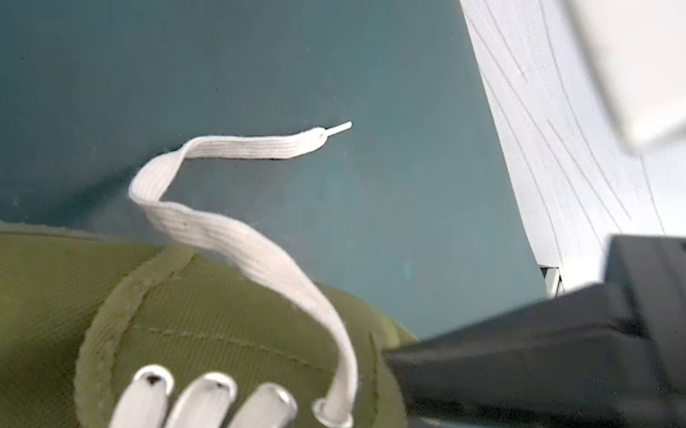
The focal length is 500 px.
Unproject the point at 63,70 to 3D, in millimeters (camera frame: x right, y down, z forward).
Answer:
(-83, -40, 138)

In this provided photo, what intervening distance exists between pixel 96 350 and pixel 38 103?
72mm

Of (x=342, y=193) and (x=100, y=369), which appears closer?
(x=100, y=369)

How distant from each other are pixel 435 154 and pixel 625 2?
280 millimetres

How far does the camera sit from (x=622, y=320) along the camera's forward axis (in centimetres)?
12.0

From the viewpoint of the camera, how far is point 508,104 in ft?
1.710

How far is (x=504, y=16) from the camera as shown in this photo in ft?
1.570

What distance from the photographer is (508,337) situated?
0.120 m

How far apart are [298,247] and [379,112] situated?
10.8cm

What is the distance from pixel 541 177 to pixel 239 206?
1.399 ft

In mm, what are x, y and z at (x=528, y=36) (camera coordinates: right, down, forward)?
(151, -139, 482)

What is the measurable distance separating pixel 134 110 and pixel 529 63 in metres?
0.414

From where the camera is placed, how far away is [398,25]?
12.99 inches

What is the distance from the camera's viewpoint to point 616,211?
0.542 metres

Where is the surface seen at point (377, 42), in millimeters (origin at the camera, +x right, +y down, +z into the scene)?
(16, -90, 304)

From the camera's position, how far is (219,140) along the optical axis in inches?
7.37

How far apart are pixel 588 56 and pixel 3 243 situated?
128 mm

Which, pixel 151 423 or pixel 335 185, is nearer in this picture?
pixel 151 423

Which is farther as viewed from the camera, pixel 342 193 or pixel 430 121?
pixel 430 121

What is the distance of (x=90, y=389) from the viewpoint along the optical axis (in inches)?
3.66

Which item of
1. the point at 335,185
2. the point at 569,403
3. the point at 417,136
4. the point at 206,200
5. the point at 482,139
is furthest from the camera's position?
the point at 482,139

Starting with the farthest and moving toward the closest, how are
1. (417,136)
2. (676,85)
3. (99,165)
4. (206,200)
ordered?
(417,136), (206,200), (99,165), (676,85)

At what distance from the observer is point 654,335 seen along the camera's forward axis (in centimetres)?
11.3
